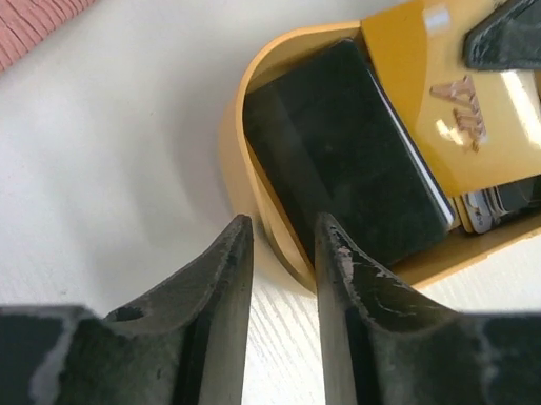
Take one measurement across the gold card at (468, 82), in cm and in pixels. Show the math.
Real size ≈ 4.7 cm
Endpoints: (392, 103), (515, 70)
Apparent size = √((515 − 392)² + (103 − 70)²) = 127 px
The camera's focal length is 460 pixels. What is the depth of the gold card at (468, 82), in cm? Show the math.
Depth = focal length × real size ÷ apparent size = 460 × 4.7 ÷ 127 = 17.0 cm
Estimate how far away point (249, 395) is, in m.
0.173
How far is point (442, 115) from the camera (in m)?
0.179
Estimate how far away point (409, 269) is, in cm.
17.6
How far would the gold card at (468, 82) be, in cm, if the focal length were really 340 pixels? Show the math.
Depth = focal length × real size ÷ apparent size = 340 × 4.7 ÷ 127 = 12.6 cm
